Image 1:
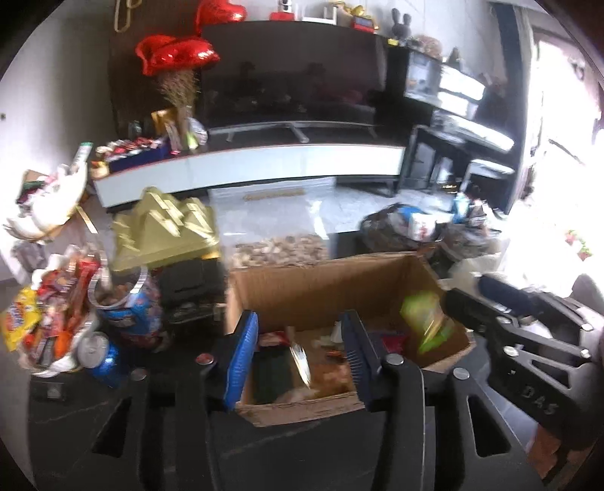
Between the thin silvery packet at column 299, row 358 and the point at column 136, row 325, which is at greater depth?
thin silvery packet at column 299, row 358
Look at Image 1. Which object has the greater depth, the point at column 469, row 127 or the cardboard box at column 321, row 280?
point at column 469, row 127
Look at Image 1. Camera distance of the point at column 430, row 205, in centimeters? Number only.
152.1
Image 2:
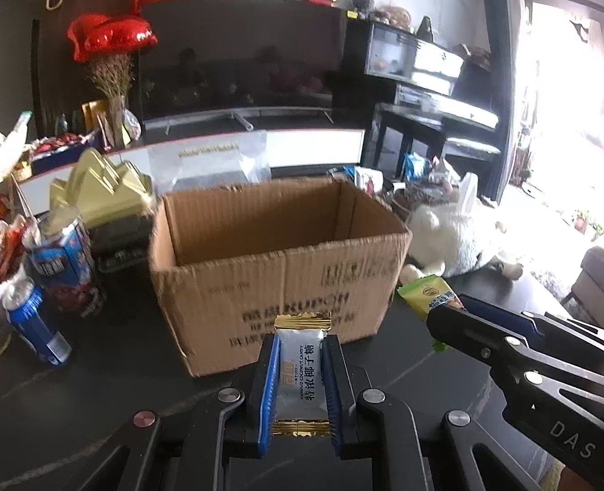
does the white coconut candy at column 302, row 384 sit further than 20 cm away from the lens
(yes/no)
No
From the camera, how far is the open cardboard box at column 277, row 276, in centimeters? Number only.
22.1
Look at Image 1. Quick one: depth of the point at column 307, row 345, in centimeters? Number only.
32.8
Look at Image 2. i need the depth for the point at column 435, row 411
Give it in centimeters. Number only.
25.1
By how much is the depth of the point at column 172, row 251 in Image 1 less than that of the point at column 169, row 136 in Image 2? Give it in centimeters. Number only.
87.8
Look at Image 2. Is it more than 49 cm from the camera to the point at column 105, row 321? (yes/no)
No
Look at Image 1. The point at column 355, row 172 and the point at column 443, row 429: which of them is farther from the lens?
point at column 355, row 172
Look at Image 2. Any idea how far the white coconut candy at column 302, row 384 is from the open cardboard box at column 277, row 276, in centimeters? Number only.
12.1
